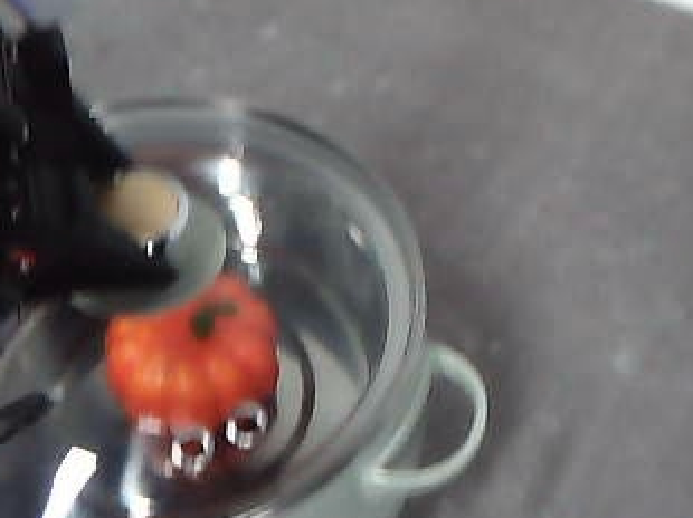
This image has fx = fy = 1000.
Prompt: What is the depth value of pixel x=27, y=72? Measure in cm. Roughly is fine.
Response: Looks like 37 cm.

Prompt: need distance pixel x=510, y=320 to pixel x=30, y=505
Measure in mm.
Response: Looks like 503 mm.

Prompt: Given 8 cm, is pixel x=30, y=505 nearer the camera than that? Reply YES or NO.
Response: NO

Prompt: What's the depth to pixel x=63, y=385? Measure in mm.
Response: Maybe 539 mm.

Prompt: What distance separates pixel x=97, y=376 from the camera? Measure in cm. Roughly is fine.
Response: Roughly 54 cm.

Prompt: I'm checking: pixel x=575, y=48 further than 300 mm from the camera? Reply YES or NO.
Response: YES

